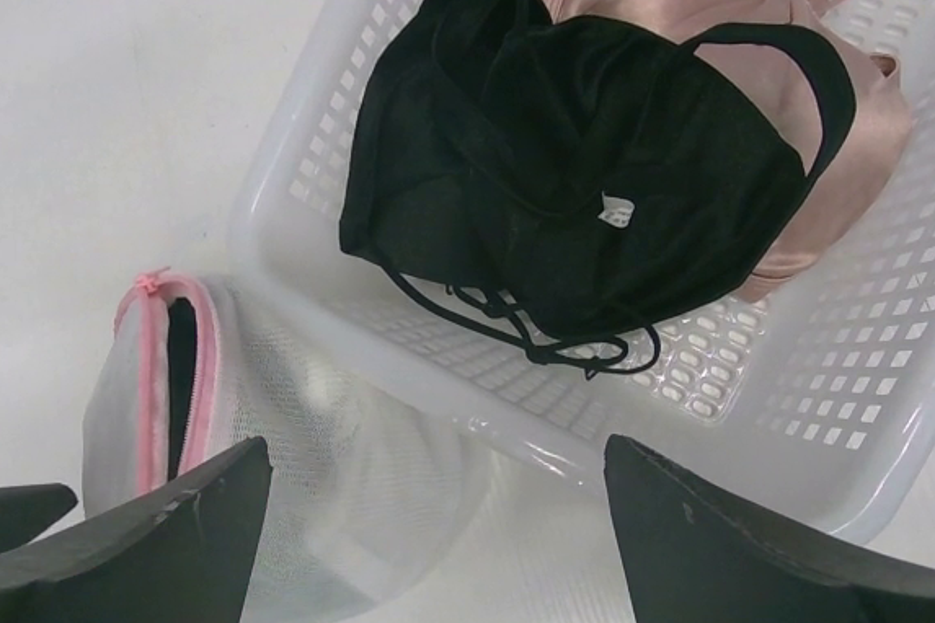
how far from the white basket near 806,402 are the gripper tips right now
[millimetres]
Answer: about 181 millimetres
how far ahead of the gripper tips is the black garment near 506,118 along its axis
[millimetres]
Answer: about 161 millimetres
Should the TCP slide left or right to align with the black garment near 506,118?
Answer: right
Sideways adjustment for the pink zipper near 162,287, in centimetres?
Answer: left 10.5 centimetres
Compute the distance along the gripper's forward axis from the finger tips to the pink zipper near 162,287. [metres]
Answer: about 0.099 metres
